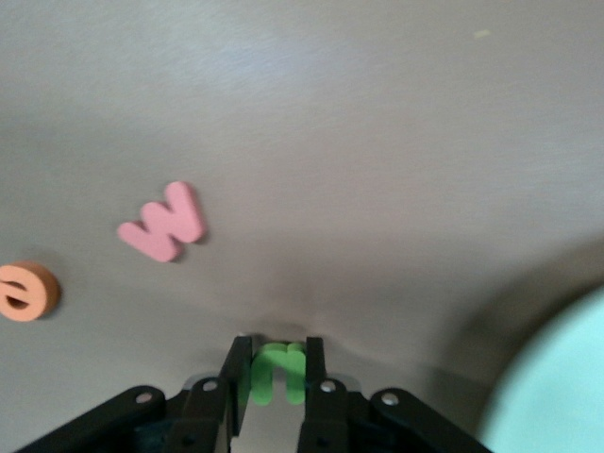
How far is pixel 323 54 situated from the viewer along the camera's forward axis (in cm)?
14.6

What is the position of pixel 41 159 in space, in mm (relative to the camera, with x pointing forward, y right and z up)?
(158, -115, 30)

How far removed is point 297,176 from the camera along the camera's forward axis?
0.154m

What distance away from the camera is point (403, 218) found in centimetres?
15.5

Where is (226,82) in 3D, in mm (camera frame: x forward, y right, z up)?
(149, -32, 60)

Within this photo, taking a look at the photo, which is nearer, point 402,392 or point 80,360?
point 402,392

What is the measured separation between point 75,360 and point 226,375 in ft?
0.312

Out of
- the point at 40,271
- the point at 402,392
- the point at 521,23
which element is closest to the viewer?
the point at 402,392

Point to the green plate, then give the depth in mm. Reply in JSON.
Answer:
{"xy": [558, 400], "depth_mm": 159}

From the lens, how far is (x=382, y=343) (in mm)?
164

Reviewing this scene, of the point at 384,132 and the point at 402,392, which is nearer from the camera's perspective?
the point at 402,392

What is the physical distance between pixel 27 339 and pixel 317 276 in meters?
0.142

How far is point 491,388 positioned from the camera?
0.537 ft

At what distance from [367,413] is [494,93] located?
12.9 centimetres

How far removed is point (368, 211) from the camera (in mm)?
155

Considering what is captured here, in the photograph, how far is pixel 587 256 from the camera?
15.3 cm

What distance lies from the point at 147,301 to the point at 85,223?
0.045 metres

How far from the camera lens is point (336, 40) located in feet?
0.474
